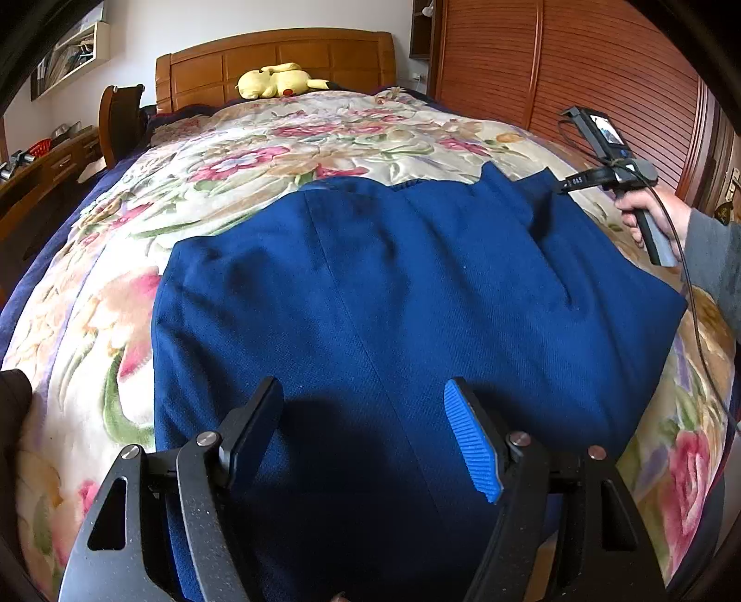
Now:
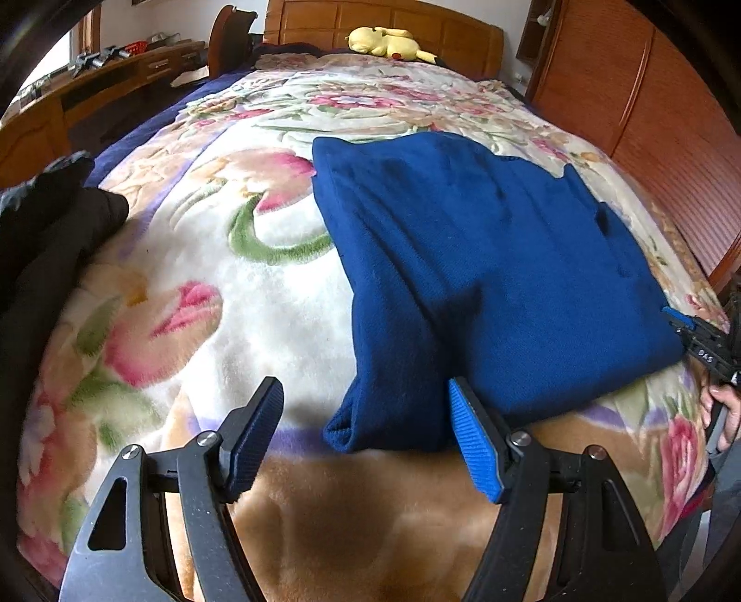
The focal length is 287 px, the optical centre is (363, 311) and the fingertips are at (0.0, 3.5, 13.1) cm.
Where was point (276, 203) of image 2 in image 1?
[134, 362]
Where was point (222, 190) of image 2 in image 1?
[94, 347]
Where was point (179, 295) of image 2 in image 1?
[81, 499]
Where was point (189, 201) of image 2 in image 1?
[70, 368]
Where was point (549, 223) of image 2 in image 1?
[463, 266]
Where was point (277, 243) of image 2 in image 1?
[139, 421]
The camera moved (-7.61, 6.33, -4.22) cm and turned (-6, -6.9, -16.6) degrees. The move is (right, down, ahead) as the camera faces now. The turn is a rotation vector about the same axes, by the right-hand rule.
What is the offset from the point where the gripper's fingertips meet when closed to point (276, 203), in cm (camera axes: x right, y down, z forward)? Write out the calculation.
In image 1: (134, 362)
Lens distortion: too large to triangulate
Depth by eye ≈ 22.1 cm
Right of the camera ≈ -7.3 cm
Down from the camera ≈ -9.1 cm
From the fingertips = (right, down, depth) − fingertips = (-7.3, -9.1, 22.1) − (0.0, 3.5, 13.1) = (-7.3, -12.6, 9.0) cm
Between the fingers? no
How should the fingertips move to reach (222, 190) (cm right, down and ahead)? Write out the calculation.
In image 1: (94, 347)
Lens distortion: too large to triangulate
Depth by eye ≈ 23.0 cm
Right of the camera ≈ -13.4 cm
Down from the camera ≈ -11.4 cm
From the fingertips = (right, down, depth) − fingertips = (-13.4, -11.4, 23.0) − (0.0, 3.5, 13.1) = (-13.4, -14.9, 9.9) cm
Between the fingers? no
